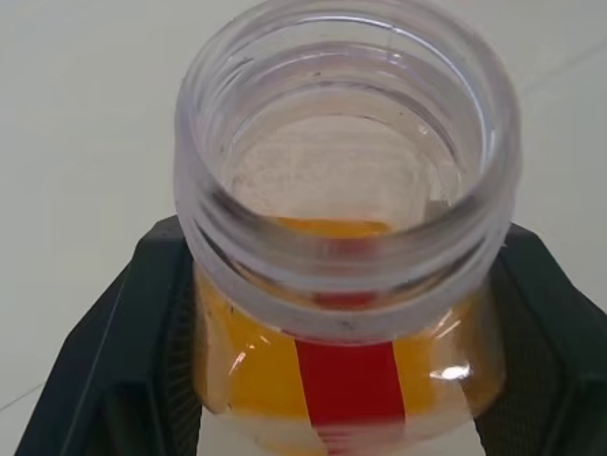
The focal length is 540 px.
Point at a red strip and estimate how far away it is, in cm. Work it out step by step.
Position in the image: (351, 384)
Opposite edges: (305, 399), (399, 380)
Size in the image = √((399 − 305)² + (399 − 380)²) = 96 px
Real size ≈ 1.2 cm
Depth = focal length × real size ÷ size in the image = 540 × 1.2 ÷ 96 = 6.8 cm
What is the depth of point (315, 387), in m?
0.065
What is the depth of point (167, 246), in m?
0.073
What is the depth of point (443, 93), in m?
0.080
